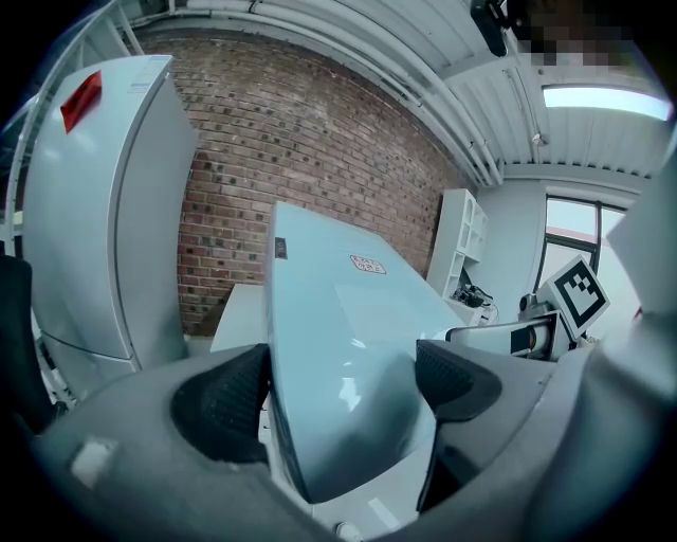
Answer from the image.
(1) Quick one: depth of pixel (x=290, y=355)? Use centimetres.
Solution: 7.0 centimetres
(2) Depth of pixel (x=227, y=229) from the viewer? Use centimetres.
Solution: 75.5 centimetres
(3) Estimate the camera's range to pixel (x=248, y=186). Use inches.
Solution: 29.4 inches
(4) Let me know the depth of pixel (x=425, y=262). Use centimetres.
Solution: 164.0 centimetres
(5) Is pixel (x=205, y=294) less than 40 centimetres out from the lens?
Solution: No
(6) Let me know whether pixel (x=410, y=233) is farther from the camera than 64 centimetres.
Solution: Yes
